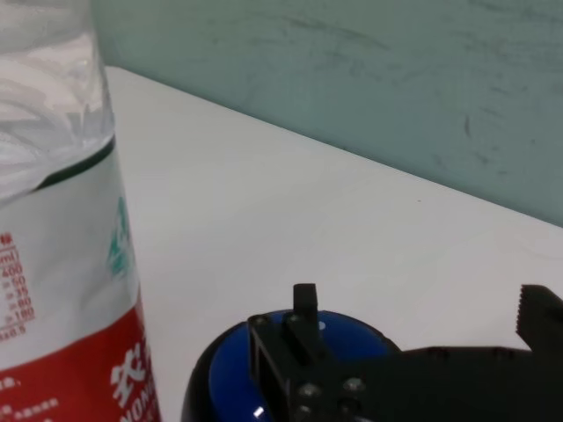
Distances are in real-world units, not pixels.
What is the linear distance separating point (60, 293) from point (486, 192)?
32.9 centimetres

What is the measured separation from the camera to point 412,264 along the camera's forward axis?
30.6cm

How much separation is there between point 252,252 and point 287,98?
0.775ft

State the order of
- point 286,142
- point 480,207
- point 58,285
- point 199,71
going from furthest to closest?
point 199,71 → point 286,142 → point 480,207 → point 58,285

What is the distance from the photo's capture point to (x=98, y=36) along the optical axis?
0.803m

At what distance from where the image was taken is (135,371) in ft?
0.437

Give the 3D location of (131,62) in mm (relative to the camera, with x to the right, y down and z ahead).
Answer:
(-221, -217, 749)

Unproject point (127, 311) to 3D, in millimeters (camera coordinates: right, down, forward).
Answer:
(-38, 22, 126)

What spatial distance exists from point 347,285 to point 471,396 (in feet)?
0.593

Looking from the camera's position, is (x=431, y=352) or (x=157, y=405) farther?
(x=157, y=405)

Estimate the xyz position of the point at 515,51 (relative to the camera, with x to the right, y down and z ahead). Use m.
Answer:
(0.138, -0.102, 0.327)

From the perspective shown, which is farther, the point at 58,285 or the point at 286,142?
the point at 286,142

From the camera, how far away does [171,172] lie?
17.03 inches

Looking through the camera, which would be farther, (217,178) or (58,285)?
(217,178)

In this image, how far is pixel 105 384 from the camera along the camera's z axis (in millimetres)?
123

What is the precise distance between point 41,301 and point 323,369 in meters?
0.058

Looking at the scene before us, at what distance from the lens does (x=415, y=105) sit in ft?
1.306

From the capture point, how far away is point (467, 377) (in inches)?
4.45

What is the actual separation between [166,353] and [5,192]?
163mm

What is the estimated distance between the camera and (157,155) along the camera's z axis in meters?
0.468

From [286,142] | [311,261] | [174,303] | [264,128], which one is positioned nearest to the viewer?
[174,303]

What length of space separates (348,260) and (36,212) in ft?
0.749

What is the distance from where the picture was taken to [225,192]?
0.396 meters
